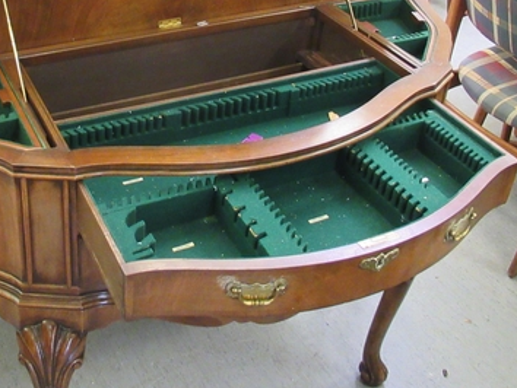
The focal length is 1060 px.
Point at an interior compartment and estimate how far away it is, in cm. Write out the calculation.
Pixel: (297, 197)
Endpoints: (113, 232), (495, 156)
Size in pixels = √((495 − 113)² + (232 − 156)²) = 389 px
True size ≈ 66.3 cm
Distance = focal length × true size ÷ size in pixels = 1060 × 66.3 ÷ 389 = 180.7 cm
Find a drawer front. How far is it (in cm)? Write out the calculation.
Pixel: (301, 244)
Endpoints: (100, 266), (507, 191)
Size in pixels = √((507 − 100)² + (266 − 191)²) = 414 px
True size ≈ 64.7 cm
Distance = focal length × true size ÷ size in pixels = 1060 × 64.7 ÷ 414 = 165.7 cm
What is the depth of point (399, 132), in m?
1.886
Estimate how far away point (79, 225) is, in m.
1.707
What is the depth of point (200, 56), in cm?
217.7
